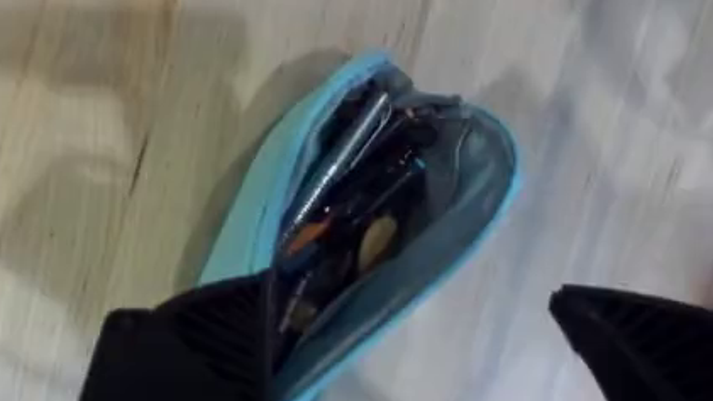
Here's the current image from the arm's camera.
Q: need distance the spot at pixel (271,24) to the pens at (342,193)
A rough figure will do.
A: 10 cm
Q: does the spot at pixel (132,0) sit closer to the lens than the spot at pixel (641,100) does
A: yes
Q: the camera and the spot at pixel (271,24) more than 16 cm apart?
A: yes
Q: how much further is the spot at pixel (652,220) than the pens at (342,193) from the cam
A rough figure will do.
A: 12 cm
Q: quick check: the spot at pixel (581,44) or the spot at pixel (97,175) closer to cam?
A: the spot at pixel (97,175)
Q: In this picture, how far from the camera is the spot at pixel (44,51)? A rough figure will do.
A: 29 cm
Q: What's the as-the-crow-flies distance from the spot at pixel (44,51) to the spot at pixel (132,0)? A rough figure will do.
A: 5 cm
